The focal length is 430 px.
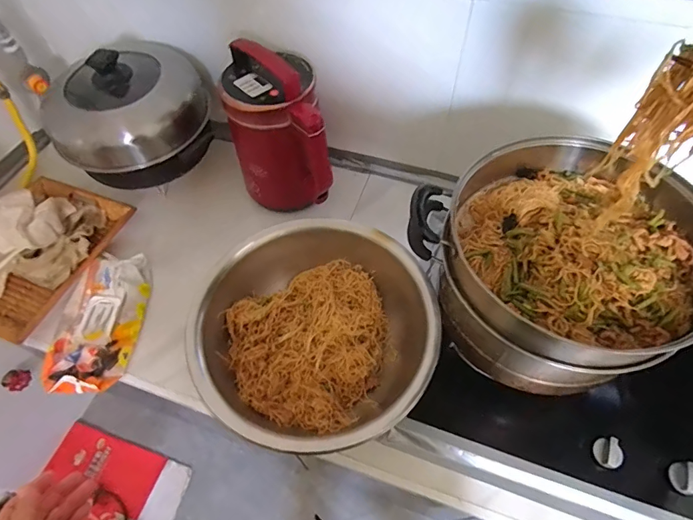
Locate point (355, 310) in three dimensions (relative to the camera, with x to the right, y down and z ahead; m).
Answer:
(0.015, 0.084, 0.713)

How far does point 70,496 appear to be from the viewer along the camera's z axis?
46.3cm

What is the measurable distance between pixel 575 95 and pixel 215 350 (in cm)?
72.2

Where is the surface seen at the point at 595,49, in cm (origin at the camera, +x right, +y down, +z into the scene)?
(37.3, -31.5, 63.8)

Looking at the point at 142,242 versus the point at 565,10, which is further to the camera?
the point at 142,242

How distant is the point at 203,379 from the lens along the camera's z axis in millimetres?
624

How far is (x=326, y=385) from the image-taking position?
657mm

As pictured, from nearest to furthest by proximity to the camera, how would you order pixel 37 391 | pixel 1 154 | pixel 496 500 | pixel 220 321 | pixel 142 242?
1. pixel 496 500
2. pixel 220 321
3. pixel 142 242
4. pixel 1 154
5. pixel 37 391

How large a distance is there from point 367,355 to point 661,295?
40.0cm

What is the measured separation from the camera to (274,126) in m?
0.73

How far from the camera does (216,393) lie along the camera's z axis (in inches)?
24.54

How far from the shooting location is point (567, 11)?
0.61 metres

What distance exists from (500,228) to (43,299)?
0.82 m

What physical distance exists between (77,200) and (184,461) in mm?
975

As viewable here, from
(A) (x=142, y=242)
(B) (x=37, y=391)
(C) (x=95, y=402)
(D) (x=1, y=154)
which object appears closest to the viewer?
(A) (x=142, y=242)

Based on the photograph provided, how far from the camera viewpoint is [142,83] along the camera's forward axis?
2.655 feet

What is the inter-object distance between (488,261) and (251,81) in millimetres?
490

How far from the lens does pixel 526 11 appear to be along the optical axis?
62.3 centimetres

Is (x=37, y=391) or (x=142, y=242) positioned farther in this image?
(x=37, y=391)

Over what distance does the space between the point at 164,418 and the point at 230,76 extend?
1.24 m

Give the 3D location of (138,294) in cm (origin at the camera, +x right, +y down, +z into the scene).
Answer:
(-39.2, 6.5, 80.4)

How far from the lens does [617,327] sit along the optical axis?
1.561ft

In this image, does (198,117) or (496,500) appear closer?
(496,500)
